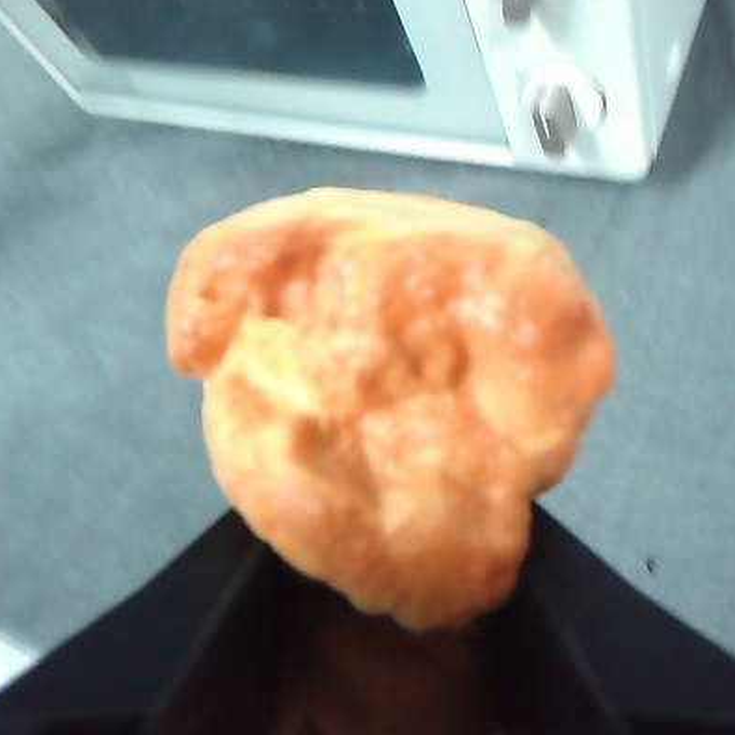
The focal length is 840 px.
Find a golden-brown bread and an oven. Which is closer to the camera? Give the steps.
Golden-brown bread: at (395, 393), depth ~ 8.4 cm
Oven: at (330, 28), depth ~ 38.6 cm
Comparison: 8.4 < 38.6
Answer: golden-brown bread
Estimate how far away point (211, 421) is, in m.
0.09
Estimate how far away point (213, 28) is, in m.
0.43
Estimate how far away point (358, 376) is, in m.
0.08
